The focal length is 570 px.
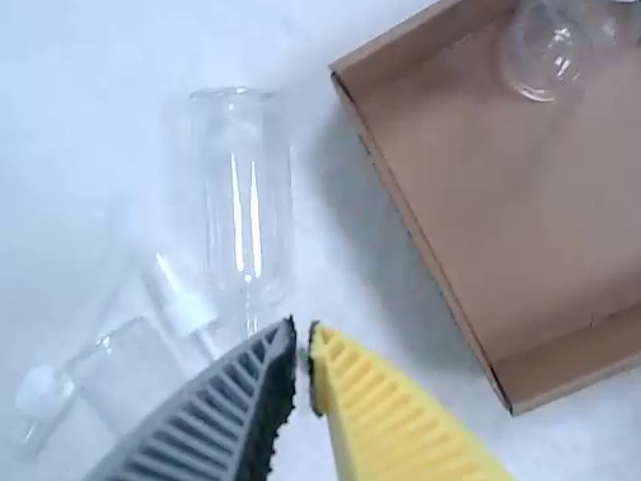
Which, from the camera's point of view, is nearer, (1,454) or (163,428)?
(163,428)

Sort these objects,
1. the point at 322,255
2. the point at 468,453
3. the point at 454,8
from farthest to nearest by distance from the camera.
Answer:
the point at 322,255 → the point at 454,8 → the point at 468,453

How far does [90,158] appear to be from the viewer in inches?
11.99

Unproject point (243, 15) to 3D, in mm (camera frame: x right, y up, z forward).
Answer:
(-39, 113, 293)

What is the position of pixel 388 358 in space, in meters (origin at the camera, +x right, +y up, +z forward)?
(0.033, -0.058, 0.280)

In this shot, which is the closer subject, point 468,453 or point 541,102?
point 468,453

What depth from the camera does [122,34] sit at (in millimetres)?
303

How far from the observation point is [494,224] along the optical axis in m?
0.272

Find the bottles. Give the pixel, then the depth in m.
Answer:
(239, 197), 0.292 m

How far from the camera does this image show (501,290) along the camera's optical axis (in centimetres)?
27.1

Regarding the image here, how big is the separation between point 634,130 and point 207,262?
214mm

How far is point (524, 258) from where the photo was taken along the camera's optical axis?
26.9cm

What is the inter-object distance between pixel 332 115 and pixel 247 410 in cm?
20.6

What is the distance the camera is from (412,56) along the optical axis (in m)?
0.256

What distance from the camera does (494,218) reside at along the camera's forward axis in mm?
272

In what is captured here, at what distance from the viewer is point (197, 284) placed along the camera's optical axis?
294 mm

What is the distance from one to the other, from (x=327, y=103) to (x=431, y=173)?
6.2cm

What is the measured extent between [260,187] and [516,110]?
130 millimetres
